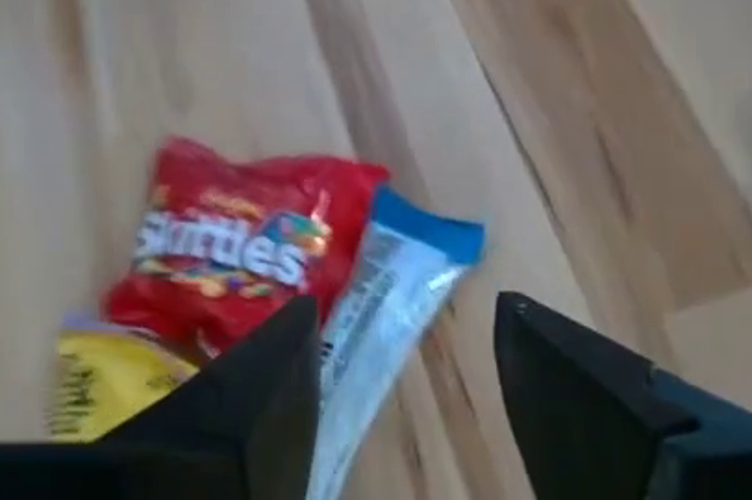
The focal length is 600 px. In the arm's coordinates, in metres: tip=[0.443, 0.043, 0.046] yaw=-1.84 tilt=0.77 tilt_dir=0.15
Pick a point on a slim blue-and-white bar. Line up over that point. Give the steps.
Slim blue-and-white bar: at (376, 313)
Going straight down, the gripper lands at: (475, 348)
Error right in the image ≈ -0.019 m
Error up in the image ≈ 0.007 m
Image right, in the arm's axes = (cos(yaw), sin(yaw)) = (cos(-1.84), sin(-1.84)) = (-0.266, -0.964)
Image up, in the arm's axes = (-sin(yaw), cos(yaw)) = (0.964, -0.266)
Move = error right × image right + error up × image up = -0.019 × (-0.266, -0.964) + 0.007 × (0.964, -0.266) = (0.012, 0.016) m
New position = tip + move = (0.443, 0.043) + (0.012, 0.016) = (0.455, 0.059) m
Distance to move = √(0.012² + 0.016²) = 0.02000 m
Already lined up (within 0.02 m)? 0.02000 ≥ 0.02, so no
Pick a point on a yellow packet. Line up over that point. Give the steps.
Yellow packet: at (119, 384)
Going straight down, the gripper lands at: (475, 348)
Error right in the image ≈ -0.088 m
Error up in the image ≈ -0.009 m
Image right, in the arm's axes = (cos(yaw), sin(yaw)) = (cos(-1.84), sin(-1.84)) = (-0.266, -0.964)
Image up, in the arm's axes = (-sin(yaw), cos(yaw)) = (0.964, -0.266)
Move = error right × image right + error up × image up = -0.088 × (-0.266, -0.964) + (-0.009) × (0.964, -0.266) = (0.015, 0.087) m
New position = tip + move = (0.443, 0.043) + (0.015, 0.087) = (0.458, 0.130) m
Distance to move = √(0.015² + 0.087²) = 0.088 m
Already lined up (within 0.02 m)? 0.088 ≥ 0.02, so no
